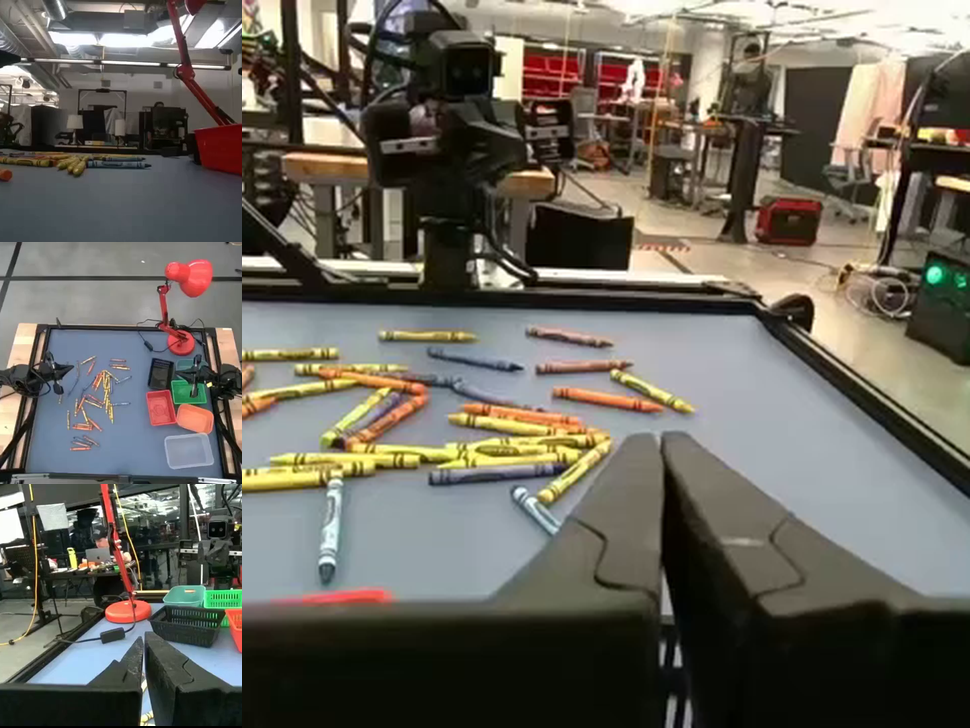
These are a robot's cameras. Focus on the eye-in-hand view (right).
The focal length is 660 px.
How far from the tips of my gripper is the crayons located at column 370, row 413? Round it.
40 centimetres
